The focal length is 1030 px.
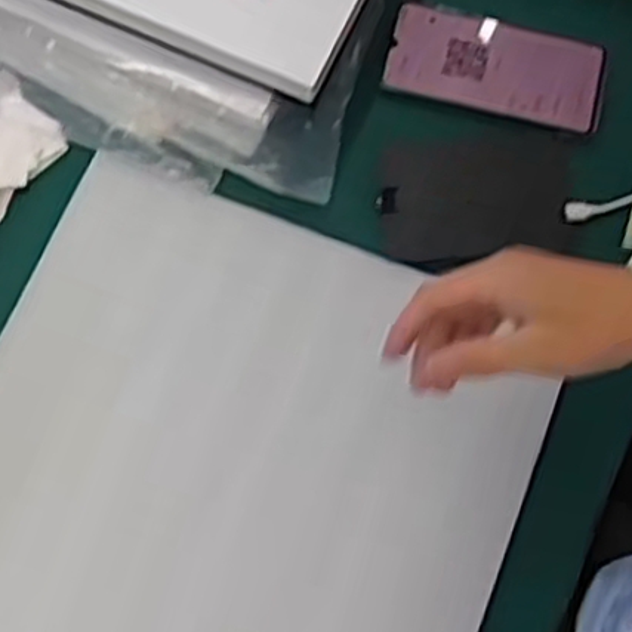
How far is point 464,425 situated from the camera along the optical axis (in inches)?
31.30

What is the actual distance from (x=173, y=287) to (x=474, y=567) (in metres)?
0.325

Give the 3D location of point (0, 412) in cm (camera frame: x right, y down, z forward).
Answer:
(-24.1, 7.3, 78.2)

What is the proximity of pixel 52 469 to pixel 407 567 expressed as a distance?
291mm

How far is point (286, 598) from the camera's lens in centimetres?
84.1

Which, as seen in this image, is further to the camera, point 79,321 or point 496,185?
point 79,321

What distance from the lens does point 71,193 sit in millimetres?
674

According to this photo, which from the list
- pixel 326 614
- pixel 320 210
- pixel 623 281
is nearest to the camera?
pixel 623 281

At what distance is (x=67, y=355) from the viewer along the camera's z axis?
2.527 ft

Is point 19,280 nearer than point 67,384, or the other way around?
point 19,280

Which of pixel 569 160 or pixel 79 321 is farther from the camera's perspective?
pixel 79 321

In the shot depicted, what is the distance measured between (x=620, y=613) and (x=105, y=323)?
0.402m

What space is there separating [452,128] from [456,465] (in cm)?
27.5

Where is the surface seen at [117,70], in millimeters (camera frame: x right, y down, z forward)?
(-126, -156, 647)

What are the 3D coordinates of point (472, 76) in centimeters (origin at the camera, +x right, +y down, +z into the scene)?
(10.3, -15.8, 67.5)

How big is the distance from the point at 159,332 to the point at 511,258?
13.54 inches

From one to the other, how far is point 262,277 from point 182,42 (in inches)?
7.44

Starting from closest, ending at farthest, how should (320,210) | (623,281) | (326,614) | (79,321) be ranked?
(623,281) → (320,210) → (79,321) → (326,614)

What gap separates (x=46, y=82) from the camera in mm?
661

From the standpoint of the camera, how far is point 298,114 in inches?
25.61

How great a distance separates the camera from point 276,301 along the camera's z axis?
2.494ft

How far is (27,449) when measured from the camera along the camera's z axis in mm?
797

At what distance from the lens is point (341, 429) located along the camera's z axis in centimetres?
80.8
